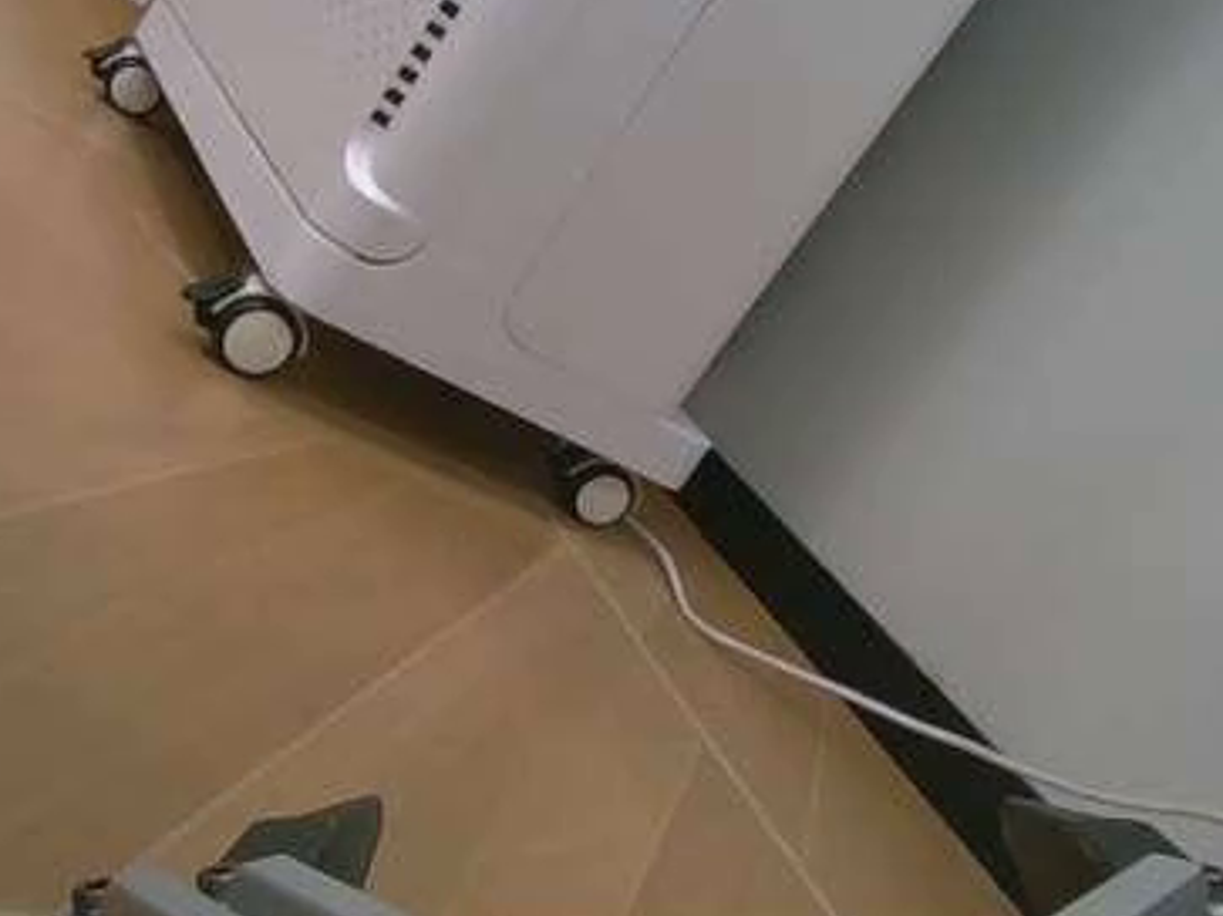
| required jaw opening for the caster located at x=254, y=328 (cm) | 4.8 |
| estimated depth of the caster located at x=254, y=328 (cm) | 75.8 |
